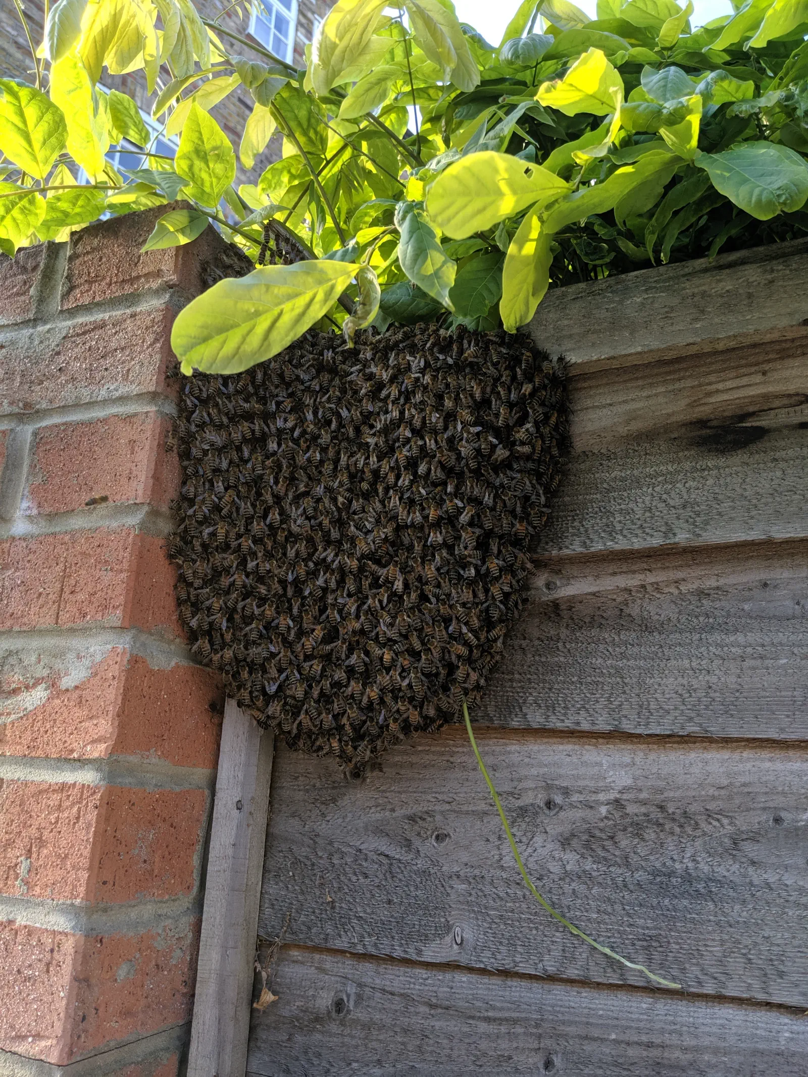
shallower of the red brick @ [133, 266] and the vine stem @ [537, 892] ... The vine stem
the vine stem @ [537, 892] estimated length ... 0.216 m
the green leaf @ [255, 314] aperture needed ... 0.044 m
